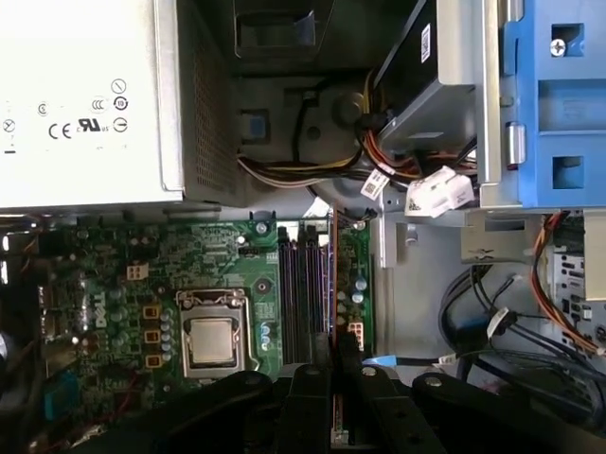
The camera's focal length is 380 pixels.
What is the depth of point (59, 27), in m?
0.13
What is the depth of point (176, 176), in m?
0.13
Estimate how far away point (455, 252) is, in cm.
29.7
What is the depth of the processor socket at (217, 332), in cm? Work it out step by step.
Physical size ≈ 5.0 cm
Edge pixels: (182, 336), (249, 329)
Apparent size = √((249 − 182)² + (336 − 329)²) = 67 px
Depth = focal length × physical size ÷ apparent size = 380 × 5.0 ÷ 67 = 28.4 cm
